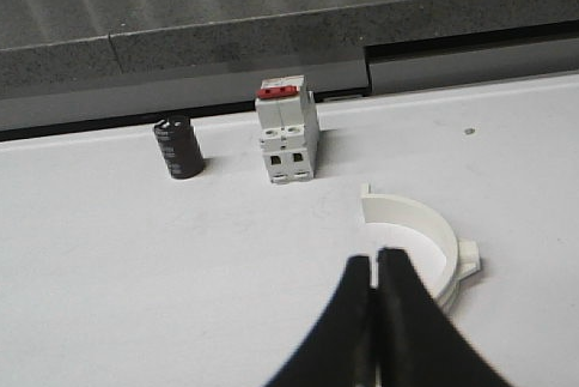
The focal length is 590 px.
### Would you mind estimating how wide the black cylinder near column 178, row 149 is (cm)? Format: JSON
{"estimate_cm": 3.0}

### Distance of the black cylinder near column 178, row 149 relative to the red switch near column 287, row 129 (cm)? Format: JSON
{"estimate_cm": 9.8}

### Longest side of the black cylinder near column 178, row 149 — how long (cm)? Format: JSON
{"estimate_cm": 5.4}

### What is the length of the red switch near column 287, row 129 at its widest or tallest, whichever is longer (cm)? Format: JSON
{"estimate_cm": 8.5}

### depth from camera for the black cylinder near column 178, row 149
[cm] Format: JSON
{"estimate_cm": 48.4}

